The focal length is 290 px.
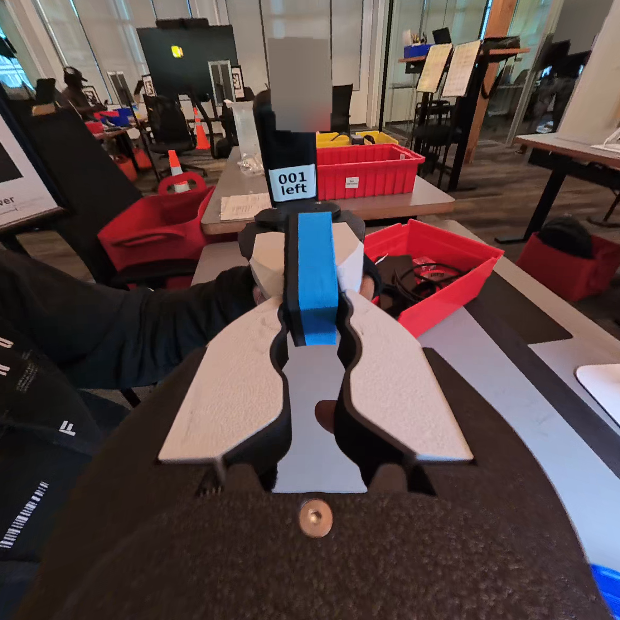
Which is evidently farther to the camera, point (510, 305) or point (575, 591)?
point (510, 305)

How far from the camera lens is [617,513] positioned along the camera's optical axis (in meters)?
0.284

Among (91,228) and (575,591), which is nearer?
(575,591)

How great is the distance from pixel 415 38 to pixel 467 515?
14.864ft

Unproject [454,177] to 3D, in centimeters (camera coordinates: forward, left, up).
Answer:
(320.2, -163.1, 147.7)

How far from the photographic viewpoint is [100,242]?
0.906 metres

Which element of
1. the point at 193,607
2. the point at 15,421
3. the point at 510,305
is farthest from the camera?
the point at 510,305

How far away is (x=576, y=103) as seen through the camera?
3735 mm

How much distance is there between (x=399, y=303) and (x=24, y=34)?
301.73 inches

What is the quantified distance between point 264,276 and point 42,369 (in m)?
0.323

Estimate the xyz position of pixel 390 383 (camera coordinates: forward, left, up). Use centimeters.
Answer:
(8.0, -2.3, -2.1)

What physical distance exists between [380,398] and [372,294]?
14.1 centimetres

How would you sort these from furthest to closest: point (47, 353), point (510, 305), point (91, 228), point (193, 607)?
point (91, 228) > point (510, 305) > point (47, 353) > point (193, 607)

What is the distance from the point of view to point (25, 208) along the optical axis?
1.944 feet

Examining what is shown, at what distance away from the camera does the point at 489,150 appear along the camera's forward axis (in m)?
4.799

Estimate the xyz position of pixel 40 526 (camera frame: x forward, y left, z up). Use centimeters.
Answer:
(26.6, 24.5, -19.8)

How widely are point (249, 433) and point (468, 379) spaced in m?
0.444

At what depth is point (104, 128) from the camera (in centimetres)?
388.0

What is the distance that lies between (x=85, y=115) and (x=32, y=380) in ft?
17.002

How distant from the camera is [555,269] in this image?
5.467 feet

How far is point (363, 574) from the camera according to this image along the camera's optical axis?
0.042 m

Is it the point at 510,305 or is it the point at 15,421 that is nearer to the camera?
the point at 15,421

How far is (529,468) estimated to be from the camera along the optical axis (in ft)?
0.192
